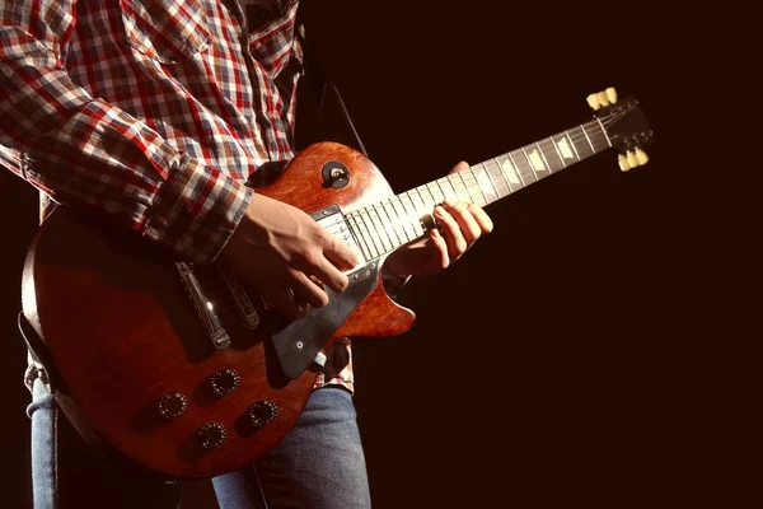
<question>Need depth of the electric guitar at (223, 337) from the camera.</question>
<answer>The electric guitar at (223, 337) sits about 0.785 m away.</answer>
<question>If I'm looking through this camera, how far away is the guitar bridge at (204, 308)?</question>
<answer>Somewhere near 0.777 m.</answer>
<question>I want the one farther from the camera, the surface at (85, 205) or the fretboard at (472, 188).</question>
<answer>Farther: the fretboard at (472, 188)</answer>
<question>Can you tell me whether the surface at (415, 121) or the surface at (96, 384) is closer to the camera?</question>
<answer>That's the surface at (96, 384).</answer>
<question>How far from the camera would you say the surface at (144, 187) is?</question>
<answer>0.740 m, roughly.</answer>
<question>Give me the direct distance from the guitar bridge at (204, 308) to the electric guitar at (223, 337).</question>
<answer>I get 0.036 m.</answer>
